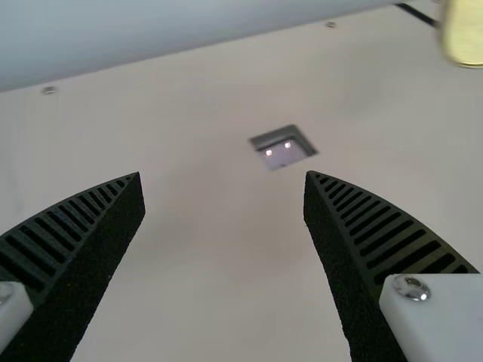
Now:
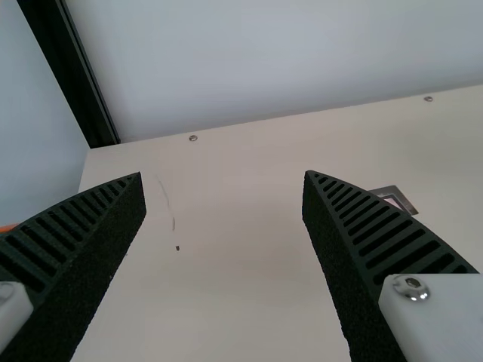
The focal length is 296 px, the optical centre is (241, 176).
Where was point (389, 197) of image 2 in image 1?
[290, 139]
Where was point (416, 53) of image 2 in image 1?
out of view
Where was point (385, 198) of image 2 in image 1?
[286, 141]
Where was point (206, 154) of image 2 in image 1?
[66, 110]
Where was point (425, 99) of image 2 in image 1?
[327, 25]
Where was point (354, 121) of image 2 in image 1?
[251, 55]
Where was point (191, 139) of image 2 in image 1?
[45, 93]
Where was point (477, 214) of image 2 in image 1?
[376, 147]
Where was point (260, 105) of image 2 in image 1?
[140, 43]
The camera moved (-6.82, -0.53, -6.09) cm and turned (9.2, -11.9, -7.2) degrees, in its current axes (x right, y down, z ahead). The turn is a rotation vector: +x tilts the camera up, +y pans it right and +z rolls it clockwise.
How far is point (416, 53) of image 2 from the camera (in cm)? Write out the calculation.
Match in image 1: out of view, so can't triangulate
Estimated depth: about 53.1 cm
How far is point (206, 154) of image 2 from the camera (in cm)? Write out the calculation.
Match in image 1: (66, 110)
Lens distortion: small
Corrected for the turn = (66, 110) rotated by (-9.2, 11.9, 7.2) degrees = (149, 147)
Disparity in x = 149 - 206 = -57 px
Pixels from centre = 149 - 241 = -92 px
Depth = (focal length * move right - pixels from centre * move ahead) / disparity = (296 * (-6.82) - (-92) * (-6.09)) / (-57) = (-2018.72 - 560.28) / (-57) = -2579 / (-57) = 45.2 cm
